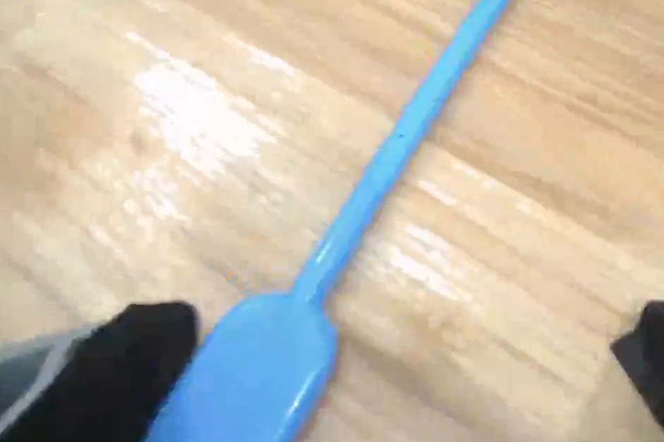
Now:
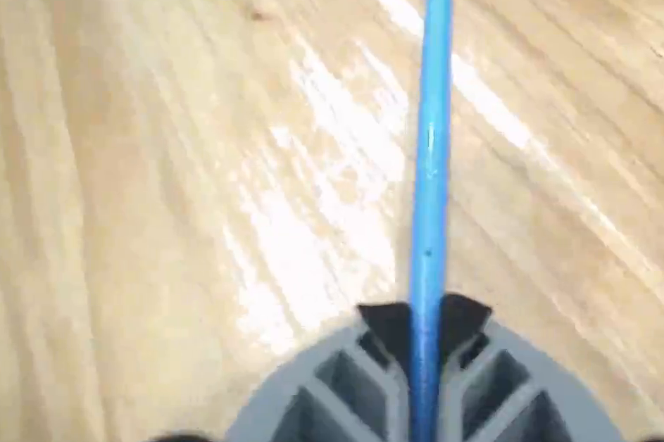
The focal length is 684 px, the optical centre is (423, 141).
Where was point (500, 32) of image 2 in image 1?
out of view
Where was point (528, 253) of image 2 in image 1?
out of view
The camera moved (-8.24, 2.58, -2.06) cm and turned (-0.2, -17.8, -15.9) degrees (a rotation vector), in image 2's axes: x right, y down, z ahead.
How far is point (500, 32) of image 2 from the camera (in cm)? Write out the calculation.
In image 1: out of view, so can't triangulate
Estimated depth ≈ 17.2 cm
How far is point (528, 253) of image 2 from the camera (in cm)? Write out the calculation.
In image 1: out of view, so can't triangulate
Estimated depth ≈ 13.0 cm
